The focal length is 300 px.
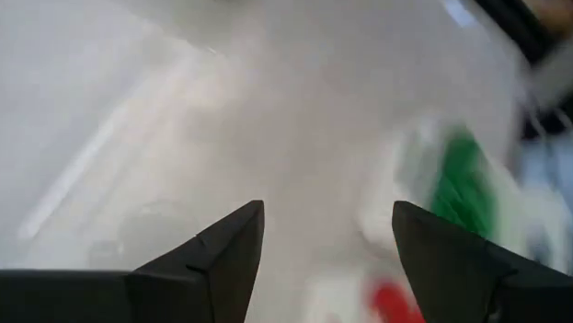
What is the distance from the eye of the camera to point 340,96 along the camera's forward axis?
12.74 inches

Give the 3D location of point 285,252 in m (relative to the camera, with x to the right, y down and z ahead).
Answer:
(-0.001, 0.079, 0.257)

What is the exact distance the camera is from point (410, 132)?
356 mm

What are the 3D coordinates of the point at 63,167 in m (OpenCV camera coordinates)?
(-0.153, 0.004, 0.204)

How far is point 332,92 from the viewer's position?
1.048 ft

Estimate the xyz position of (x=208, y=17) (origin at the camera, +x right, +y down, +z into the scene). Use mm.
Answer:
(-72, -133, 276)

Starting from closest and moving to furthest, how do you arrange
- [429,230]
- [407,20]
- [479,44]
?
[429,230]
[407,20]
[479,44]

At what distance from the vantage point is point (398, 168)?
0.334m

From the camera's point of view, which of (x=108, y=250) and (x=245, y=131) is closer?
(x=108, y=250)

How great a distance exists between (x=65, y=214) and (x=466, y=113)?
46.6 cm

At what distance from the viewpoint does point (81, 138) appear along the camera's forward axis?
213 millimetres

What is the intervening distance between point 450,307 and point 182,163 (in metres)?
0.211

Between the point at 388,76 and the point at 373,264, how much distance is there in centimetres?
22.1

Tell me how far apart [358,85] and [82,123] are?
266mm

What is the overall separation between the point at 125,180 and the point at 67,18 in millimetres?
131

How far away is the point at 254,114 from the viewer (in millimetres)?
275

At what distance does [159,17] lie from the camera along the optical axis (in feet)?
0.842

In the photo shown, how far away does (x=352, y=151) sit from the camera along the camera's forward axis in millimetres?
313

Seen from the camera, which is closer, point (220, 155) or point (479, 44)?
point (220, 155)

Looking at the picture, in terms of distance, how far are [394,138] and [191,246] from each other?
1.022 feet

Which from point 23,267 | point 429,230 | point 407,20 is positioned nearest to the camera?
point 429,230

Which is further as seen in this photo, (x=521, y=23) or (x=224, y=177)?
(x=521, y=23)

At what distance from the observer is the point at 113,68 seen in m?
0.232
